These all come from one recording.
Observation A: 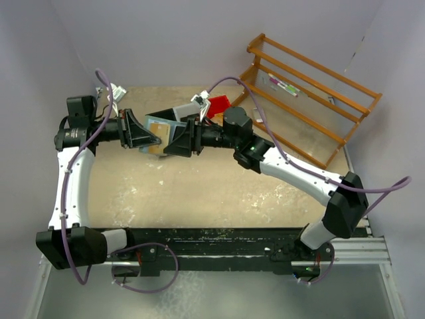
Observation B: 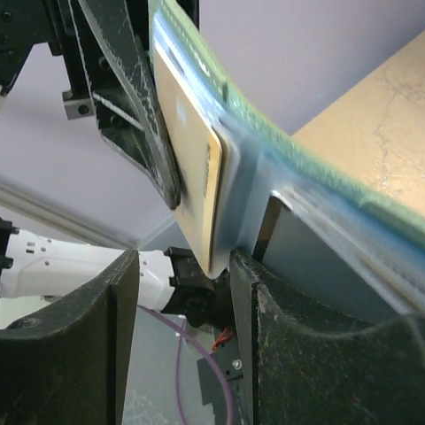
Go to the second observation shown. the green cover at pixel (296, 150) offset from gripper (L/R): Right: 3 centimetres.
